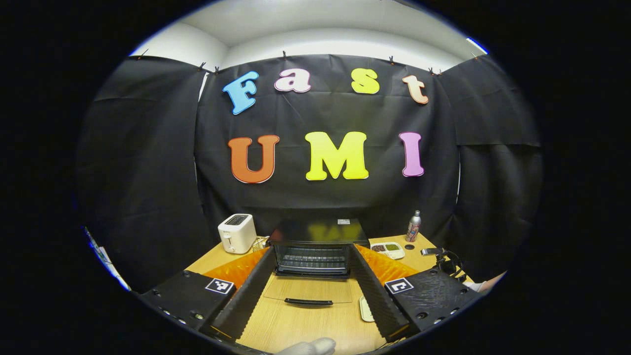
estimated depth of the black electric oven located at (315, 236): 0.463 metres
the white toaster located at (237, 233) z-depth: 0.551 metres
the spot at pixel (428, 90) distance to camera: 0.692 metres
viewer distance to the spot at pixel (264, 228): 0.813 metres
true distance the spot at pixel (399, 274) to the black electric oven located at (315, 236): 0.415 metres
more remote of the spot at pixel (399, 274) and the spot at pixel (235, 195): The spot at pixel (235, 195)
the spot at pixel (398, 75) depth: 0.738 metres
